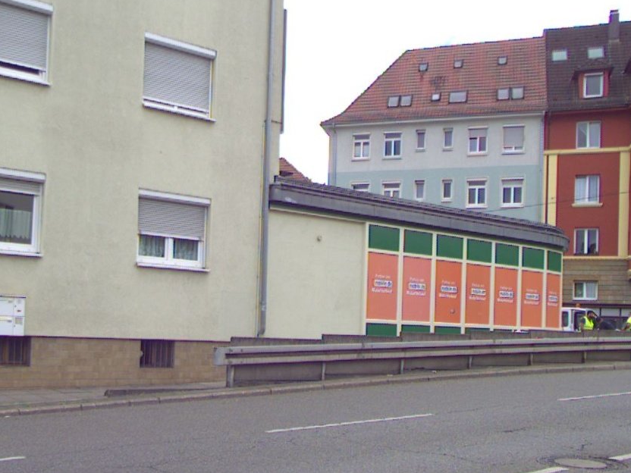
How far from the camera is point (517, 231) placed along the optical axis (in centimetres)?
2157

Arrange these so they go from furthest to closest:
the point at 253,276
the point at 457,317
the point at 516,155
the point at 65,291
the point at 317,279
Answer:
1. the point at 516,155
2. the point at 457,317
3. the point at 317,279
4. the point at 253,276
5. the point at 65,291

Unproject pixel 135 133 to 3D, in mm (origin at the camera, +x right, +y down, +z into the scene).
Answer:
(-3403, -1891, 13934)

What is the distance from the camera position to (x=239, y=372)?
13.0 m

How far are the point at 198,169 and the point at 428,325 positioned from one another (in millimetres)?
7437

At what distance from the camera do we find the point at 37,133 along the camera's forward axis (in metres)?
12.6

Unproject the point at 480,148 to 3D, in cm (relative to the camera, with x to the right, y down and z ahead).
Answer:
(1071, -550, 5265)

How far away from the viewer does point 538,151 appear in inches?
2044

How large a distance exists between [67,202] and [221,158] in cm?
350

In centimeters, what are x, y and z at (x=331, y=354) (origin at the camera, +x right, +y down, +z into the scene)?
(29, 218, 1449)

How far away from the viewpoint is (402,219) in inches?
733

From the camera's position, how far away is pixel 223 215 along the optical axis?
15.2 meters

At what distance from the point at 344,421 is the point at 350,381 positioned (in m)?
4.76

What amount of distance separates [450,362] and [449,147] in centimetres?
3774

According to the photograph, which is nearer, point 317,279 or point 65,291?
point 65,291

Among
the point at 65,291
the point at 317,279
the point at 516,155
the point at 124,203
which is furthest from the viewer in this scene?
the point at 516,155

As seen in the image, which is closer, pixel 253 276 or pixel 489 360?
pixel 253 276

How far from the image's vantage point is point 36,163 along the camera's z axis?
1255 cm

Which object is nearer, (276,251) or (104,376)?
(104,376)

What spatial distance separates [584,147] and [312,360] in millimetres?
41586

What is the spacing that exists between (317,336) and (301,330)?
2.18 metres

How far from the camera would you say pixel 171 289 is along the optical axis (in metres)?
14.2

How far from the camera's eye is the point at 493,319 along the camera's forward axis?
20.8 metres
